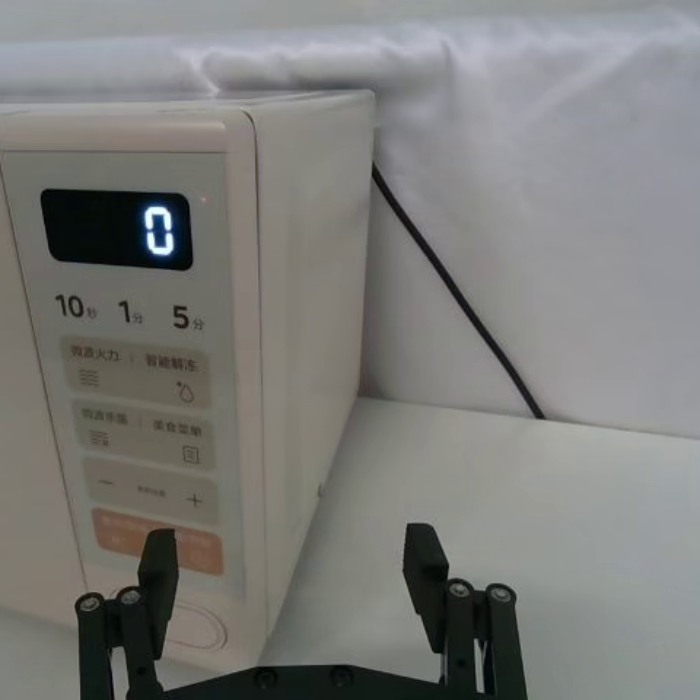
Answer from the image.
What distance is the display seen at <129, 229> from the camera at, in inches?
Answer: Around 7.1 in.
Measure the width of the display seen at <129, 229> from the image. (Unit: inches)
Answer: Just about 0.9 in.
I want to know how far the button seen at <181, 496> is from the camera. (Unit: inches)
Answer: The button seen at <181, 496> sits about 8.8 in away.
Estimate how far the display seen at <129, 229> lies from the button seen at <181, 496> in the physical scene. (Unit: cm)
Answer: Looks like 10.3 cm.
